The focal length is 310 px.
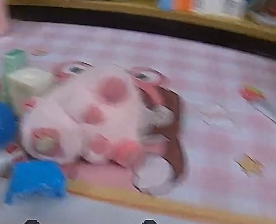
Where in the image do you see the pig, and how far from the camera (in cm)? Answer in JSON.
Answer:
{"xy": [82, 120], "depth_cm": 25.1}

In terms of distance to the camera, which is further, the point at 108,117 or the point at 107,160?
the point at 107,160

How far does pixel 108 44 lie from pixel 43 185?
0.312 metres

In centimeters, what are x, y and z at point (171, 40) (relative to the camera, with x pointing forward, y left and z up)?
(53.1, -5.8, 12.1)

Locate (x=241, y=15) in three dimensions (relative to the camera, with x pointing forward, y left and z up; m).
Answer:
(0.537, -0.189, 0.176)

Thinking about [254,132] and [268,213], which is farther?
[254,132]

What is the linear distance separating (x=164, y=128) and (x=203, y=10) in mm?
294

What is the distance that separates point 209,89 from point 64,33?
0.272 metres

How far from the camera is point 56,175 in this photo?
239 mm

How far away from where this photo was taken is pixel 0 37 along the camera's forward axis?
0.510m

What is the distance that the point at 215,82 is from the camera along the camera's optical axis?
424 millimetres

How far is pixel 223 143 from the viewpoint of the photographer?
320mm

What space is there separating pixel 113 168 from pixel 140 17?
359 mm

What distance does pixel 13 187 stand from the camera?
228mm

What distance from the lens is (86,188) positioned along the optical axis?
25.6 centimetres

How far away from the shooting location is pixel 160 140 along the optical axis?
315 millimetres

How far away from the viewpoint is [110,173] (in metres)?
0.273

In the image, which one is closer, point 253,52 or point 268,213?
point 268,213
